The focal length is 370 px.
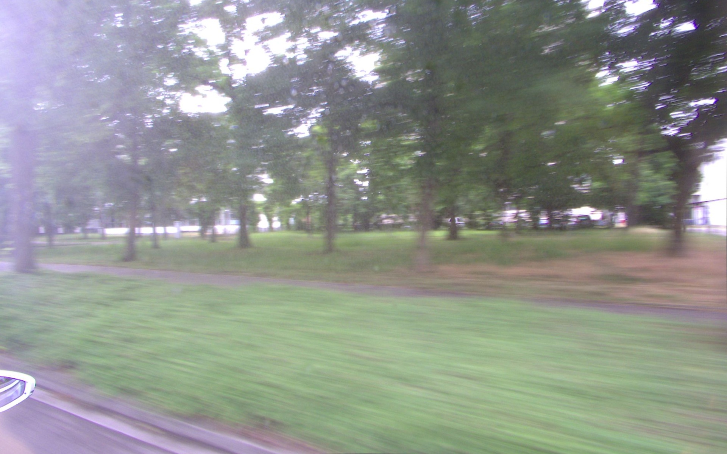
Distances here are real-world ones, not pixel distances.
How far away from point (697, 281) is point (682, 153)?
3.52m

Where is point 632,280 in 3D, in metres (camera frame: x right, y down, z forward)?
(5.34, 0.88, 7.39)

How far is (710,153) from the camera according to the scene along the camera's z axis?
844 cm

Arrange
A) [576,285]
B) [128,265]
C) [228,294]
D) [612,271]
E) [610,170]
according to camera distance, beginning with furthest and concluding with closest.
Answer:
[610,170], [128,265], [612,271], [576,285], [228,294]

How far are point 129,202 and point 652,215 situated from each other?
39.9 metres

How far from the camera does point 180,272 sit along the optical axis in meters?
10.7

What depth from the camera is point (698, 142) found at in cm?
824

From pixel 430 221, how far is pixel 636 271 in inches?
175

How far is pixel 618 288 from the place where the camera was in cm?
695

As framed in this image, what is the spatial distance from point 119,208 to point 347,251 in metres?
12.0

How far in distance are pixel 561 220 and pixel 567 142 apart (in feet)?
80.6

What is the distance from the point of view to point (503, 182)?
1406cm

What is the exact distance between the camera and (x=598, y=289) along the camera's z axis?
6889 mm

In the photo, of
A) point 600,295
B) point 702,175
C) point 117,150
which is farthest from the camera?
point 117,150

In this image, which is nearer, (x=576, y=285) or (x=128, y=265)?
(x=576, y=285)

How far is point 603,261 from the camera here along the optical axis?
938 cm

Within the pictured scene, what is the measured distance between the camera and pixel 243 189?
17353 mm

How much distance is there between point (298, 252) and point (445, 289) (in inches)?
368

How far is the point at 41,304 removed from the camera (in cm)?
524

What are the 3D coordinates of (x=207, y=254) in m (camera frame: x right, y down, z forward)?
(-6.86, 0.87, 16.29)

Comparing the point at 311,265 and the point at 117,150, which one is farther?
the point at 117,150

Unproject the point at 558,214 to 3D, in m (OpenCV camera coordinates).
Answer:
(18.58, -1.76, 35.49)

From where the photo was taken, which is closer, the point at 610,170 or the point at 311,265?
the point at 311,265
